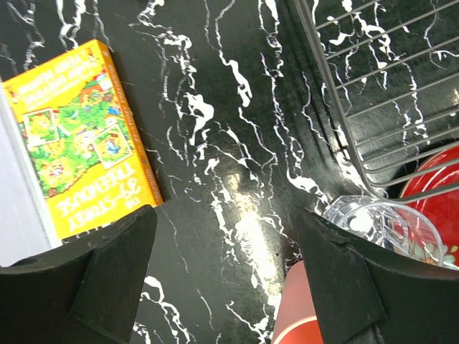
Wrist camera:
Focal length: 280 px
Prompt: Do you need to move left to be aligned with the rack at (391, 145)? Return a boolean.
Response: false

Prompt: How far across, left or right, is the cup at (290, 317) from the jaws (millimetres)? Reply in plain English.
Response: I need to move sideways to line up with the cup at (290, 317), and the move is 46 millimetres right.

Prompt: To grab the plate at (440, 208), do I steer left or right? Reply in plain English.
Response: Relative to the end effector, the plate at (440, 208) falls on the right.

Prompt: How much does the wrist need to advance for the fingertips to be even with the plate at (440, 208) (millimetres)? Reply in plain English.
Response: The remaining forward travel before the fingers are even with the plate at (440, 208) is 71 millimetres.

